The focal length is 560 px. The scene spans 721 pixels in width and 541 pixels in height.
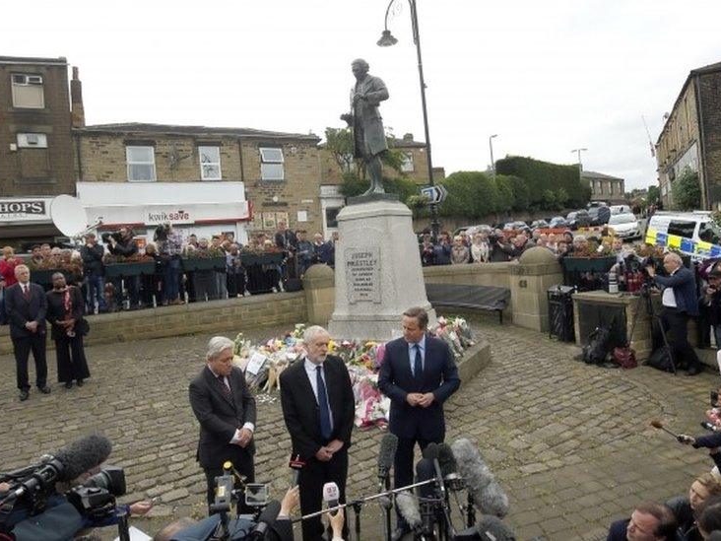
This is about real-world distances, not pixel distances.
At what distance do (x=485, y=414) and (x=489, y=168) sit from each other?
194ft

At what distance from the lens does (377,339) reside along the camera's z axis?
30.7 ft

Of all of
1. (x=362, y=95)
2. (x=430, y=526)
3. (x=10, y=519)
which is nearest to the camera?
(x=10, y=519)

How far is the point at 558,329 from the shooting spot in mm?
10849

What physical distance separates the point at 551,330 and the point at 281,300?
20.4 feet

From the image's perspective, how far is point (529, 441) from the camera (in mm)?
6051

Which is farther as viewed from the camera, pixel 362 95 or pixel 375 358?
pixel 362 95

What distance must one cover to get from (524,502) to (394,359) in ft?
5.43

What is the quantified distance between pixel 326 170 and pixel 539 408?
2859cm

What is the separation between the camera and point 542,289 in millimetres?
11952

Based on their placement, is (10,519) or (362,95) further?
(362,95)

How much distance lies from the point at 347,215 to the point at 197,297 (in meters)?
5.08

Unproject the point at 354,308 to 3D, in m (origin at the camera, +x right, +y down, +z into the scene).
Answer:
(-0.12, 0.68, 9.90)

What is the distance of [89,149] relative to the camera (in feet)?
83.4

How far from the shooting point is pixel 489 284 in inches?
554

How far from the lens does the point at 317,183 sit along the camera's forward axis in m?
31.2

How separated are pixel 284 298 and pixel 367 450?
7.95m

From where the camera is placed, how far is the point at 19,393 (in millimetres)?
8216

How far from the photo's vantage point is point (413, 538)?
373cm

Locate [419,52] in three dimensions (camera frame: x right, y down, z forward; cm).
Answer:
(162, -606, 1555)

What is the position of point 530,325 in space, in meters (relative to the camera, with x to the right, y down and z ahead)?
(3.69, 1.20, 12.21)

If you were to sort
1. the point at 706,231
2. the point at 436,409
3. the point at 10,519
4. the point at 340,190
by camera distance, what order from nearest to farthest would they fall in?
the point at 10,519, the point at 436,409, the point at 706,231, the point at 340,190

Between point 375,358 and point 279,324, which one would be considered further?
point 279,324
